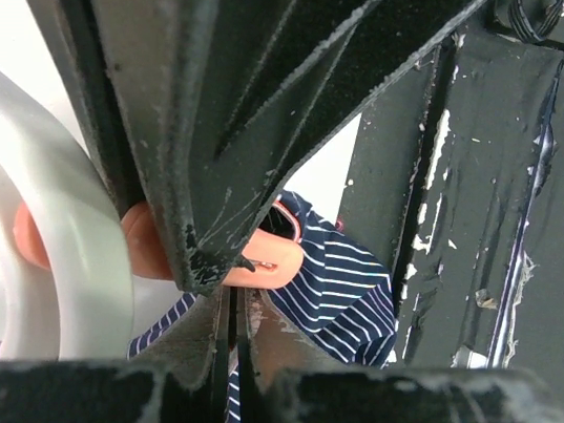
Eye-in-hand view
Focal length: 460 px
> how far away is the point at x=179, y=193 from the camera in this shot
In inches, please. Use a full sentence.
In this image, the depth of the point at x=179, y=193 is roughly 2.4 inches.
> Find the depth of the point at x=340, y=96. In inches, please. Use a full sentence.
The depth of the point at x=340, y=96 is 3.1 inches.
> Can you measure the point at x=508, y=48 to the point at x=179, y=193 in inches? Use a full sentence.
distance from the point at x=508, y=48 to the point at x=179, y=193 is roughly 10.9 inches
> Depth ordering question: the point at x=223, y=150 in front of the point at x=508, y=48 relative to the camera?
Yes.
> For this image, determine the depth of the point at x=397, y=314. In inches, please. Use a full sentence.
The point at x=397, y=314 sits 10.4 inches from the camera.
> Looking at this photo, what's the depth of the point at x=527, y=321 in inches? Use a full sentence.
The point at x=527, y=321 sits 10.7 inches from the camera.
